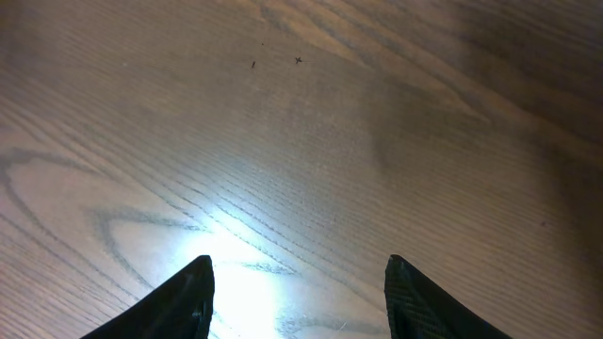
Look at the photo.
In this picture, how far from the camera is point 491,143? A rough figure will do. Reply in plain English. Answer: The depth at point 491,143 is 0.24 m.
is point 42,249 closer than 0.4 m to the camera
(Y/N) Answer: Y
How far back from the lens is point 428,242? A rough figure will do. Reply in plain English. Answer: The depth at point 428,242 is 0.25 m.
